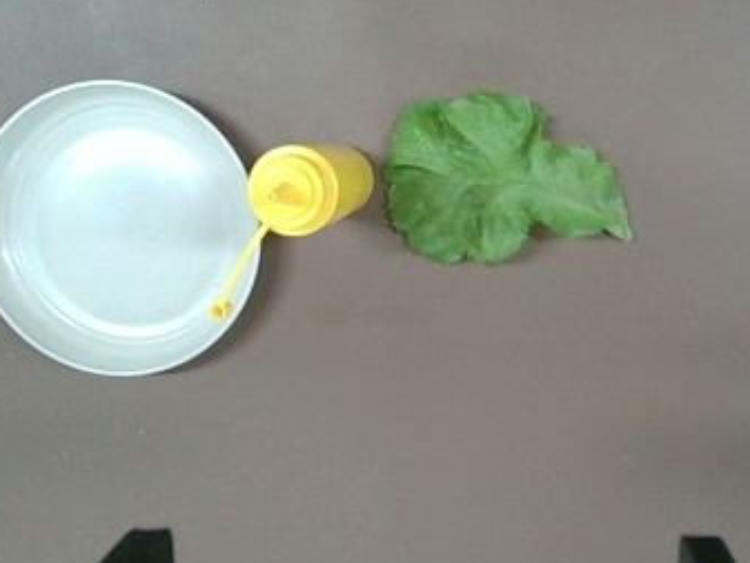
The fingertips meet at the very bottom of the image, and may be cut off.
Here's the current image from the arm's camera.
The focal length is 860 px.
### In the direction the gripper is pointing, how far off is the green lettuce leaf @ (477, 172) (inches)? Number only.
16.0

